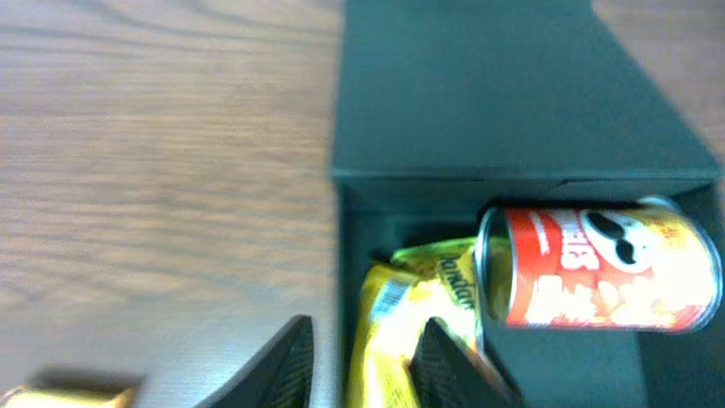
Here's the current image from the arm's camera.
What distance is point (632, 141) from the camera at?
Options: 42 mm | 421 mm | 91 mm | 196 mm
196 mm
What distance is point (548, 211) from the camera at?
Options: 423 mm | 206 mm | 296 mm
206 mm
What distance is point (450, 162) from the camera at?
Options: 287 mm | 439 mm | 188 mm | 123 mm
188 mm
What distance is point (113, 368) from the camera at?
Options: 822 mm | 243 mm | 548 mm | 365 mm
243 mm
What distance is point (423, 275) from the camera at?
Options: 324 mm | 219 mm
219 mm
